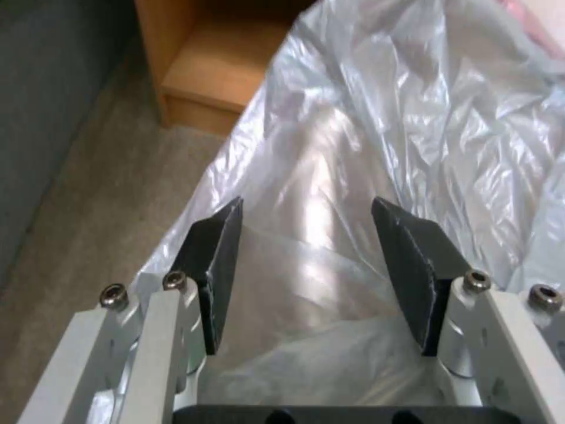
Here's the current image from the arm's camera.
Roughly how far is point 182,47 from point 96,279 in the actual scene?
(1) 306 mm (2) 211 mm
(1)
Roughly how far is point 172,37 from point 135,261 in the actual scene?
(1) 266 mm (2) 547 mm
(1)
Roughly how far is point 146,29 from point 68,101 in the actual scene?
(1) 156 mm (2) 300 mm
(1)
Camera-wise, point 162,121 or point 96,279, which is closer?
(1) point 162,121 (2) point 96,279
(2)
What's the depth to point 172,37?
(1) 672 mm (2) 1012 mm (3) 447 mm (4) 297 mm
(3)
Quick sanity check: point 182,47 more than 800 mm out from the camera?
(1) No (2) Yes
(1)
